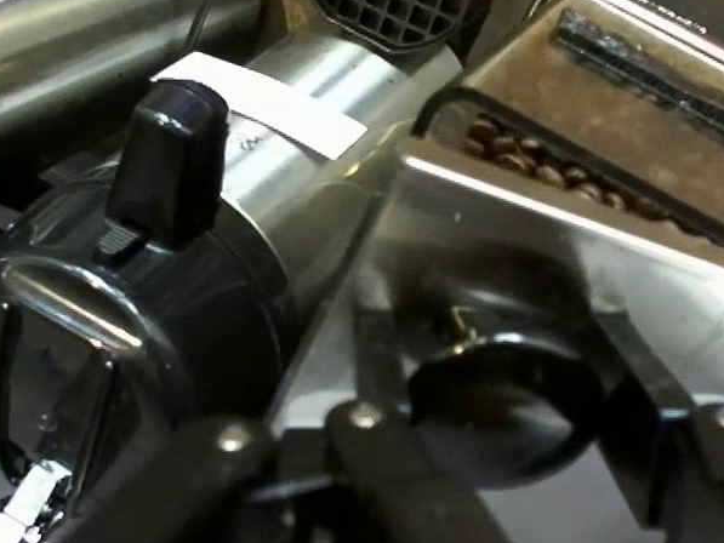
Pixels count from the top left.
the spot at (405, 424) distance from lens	12.6 cm.
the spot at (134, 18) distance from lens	50.8 cm.
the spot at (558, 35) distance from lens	25.9 cm.
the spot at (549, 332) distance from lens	16.2 cm.
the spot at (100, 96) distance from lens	49.2 cm.
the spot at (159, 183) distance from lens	33.1 cm.
